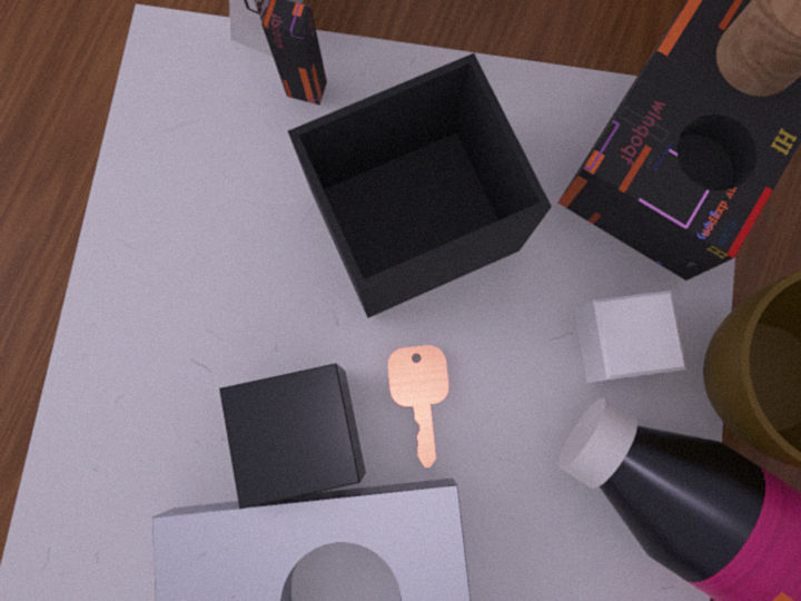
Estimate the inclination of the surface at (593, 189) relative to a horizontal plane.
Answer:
90 degrees
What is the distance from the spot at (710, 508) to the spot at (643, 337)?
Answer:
6.2 cm
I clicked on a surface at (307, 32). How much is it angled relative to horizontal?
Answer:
89 degrees
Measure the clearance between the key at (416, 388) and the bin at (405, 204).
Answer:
1.7 cm
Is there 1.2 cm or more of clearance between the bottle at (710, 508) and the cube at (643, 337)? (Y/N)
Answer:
N
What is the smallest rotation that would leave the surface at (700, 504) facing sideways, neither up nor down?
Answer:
67 degrees
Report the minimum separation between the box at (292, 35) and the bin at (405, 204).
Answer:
3.4 cm
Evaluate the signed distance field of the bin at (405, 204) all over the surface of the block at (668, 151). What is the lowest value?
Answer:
2.4 cm
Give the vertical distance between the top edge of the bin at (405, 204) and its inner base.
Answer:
5.9 cm
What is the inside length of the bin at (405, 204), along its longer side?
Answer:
6.4 cm
